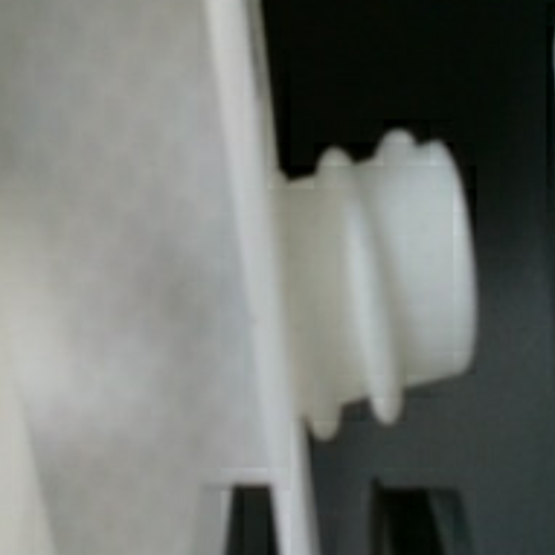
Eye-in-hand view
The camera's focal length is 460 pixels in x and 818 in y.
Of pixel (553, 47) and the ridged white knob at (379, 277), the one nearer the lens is the ridged white knob at (379, 277).
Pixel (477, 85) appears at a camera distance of 0.09 m.
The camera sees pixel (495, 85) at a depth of 0.09 m.
